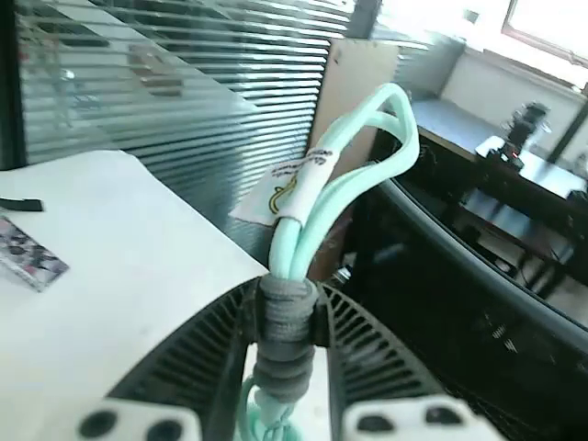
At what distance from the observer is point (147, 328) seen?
1.626 ft

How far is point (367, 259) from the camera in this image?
0.734 metres

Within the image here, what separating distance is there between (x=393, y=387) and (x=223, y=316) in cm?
4.9

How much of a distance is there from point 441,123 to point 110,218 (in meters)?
1.297

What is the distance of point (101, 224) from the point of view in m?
0.603

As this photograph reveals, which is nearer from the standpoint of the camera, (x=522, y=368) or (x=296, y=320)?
(x=296, y=320)

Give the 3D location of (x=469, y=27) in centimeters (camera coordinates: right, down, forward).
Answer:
(68.7, -79.8, 171.3)

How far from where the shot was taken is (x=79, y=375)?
42.7cm

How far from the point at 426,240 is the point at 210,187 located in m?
0.674

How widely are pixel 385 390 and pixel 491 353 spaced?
59.1cm

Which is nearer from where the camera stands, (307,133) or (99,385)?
(99,385)

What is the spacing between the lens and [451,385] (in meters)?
0.673

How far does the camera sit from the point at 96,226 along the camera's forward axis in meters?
0.597

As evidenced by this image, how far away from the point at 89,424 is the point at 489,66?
1.949 metres

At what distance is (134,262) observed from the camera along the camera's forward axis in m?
0.567

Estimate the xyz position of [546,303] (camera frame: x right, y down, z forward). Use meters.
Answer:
(0.281, 0.096, 0.481)

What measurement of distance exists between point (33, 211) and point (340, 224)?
1.079 m

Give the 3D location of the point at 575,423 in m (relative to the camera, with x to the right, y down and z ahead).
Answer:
(0.378, 0.281, 0.571)

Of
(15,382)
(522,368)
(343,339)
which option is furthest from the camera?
(522,368)

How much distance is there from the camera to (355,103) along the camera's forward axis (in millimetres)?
1237

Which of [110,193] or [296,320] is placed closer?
[296,320]

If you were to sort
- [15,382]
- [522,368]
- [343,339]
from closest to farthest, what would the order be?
[343,339] < [15,382] < [522,368]

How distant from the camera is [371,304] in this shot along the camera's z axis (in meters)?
0.757
